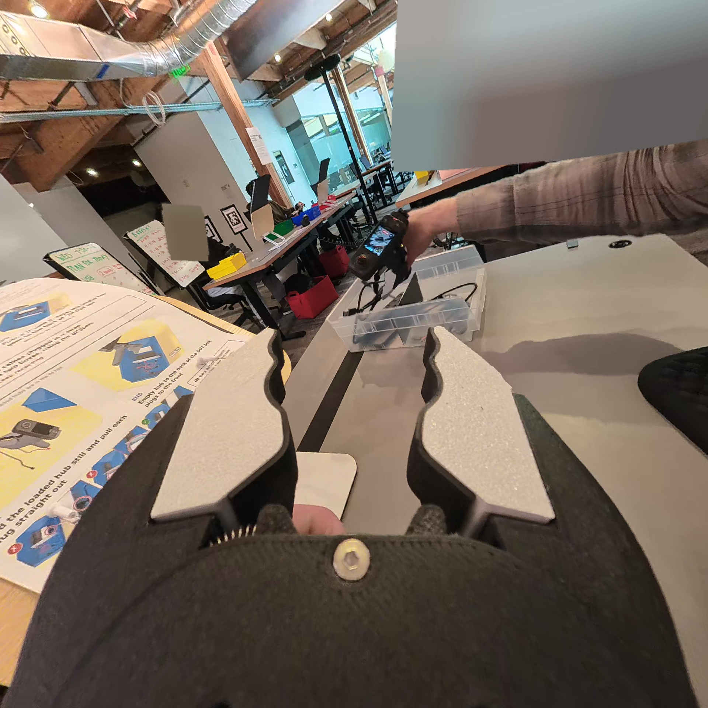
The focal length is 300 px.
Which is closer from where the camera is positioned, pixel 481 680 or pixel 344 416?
pixel 481 680

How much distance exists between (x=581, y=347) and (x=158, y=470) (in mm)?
525

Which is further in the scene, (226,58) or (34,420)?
(226,58)

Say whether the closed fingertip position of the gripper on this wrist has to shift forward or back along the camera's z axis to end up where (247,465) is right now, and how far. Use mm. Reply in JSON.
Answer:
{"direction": "back", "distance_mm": 75}

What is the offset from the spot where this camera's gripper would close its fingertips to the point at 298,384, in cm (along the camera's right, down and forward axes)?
(-12.6, 7.9, 52.5)

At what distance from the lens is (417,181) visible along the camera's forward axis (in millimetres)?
1999

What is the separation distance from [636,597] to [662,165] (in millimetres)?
478

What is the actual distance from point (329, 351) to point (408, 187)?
172.8cm

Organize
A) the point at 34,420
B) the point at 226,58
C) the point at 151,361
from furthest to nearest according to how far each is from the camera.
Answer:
the point at 226,58, the point at 151,361, the point at 34,420

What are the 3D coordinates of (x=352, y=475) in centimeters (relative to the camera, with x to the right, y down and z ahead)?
(-0.2, 16.9, 41.4)

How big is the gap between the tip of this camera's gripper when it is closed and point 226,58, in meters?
6.03

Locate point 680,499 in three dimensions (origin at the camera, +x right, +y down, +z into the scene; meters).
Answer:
(0.288, 0.128, 0.261)

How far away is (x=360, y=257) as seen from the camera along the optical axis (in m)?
0.48

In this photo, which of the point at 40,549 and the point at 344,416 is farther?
the point at 344,416

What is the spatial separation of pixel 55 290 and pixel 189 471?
1.656ft

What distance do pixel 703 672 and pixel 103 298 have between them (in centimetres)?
64.1

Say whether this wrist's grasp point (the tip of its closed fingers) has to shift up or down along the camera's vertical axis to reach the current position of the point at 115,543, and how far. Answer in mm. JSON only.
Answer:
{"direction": "down", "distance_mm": 45}

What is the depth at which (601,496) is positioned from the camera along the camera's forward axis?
62mm

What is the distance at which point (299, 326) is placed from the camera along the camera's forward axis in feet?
9.59

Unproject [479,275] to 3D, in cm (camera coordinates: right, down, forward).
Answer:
(24.9, -15.5, 58.7)

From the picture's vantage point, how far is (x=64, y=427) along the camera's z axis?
26.4 centimetres

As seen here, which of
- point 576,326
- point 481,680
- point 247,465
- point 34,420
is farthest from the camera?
point 576,326

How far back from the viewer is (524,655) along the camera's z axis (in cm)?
4.0

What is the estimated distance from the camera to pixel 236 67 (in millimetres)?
3741

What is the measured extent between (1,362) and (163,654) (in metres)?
0.40

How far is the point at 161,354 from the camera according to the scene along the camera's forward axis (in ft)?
1.14

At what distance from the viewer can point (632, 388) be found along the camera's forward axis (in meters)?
0.35
